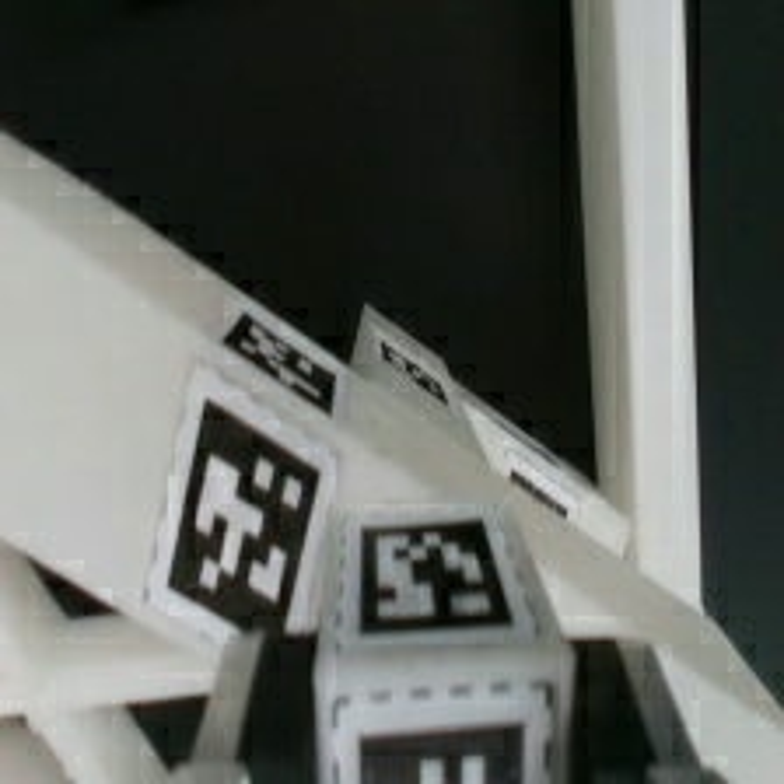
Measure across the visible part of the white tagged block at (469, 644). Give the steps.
Real size ≈ 2.8 cm
Opposite edges: (320, 644), (565, 644)
Size in the image = 565 - 320 = 245 px
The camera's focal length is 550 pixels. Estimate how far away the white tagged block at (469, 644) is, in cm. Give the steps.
Depth = focal length * real size / size in the image = 550 * 2.8 / 245 = 6.3 cm
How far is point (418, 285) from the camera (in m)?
0.188
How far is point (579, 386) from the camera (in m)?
0.197
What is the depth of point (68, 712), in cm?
10.3
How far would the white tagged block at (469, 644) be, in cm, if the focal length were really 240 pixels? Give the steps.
Depth = focal length * real size / size in the image = 240 * 2.8 / 245 = 2.7 cm
